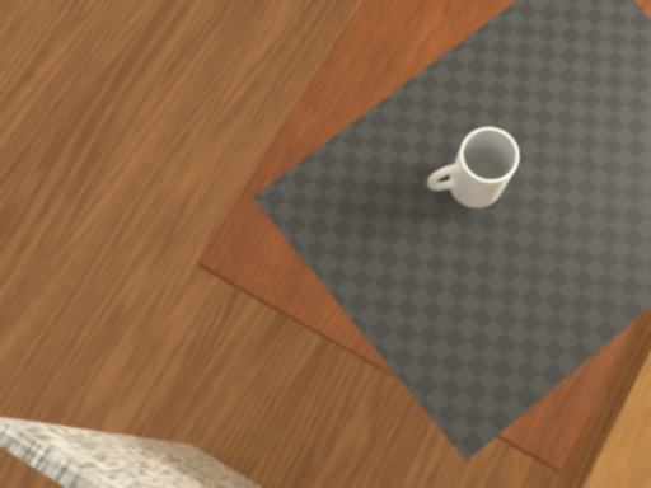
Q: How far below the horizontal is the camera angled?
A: 76 deg
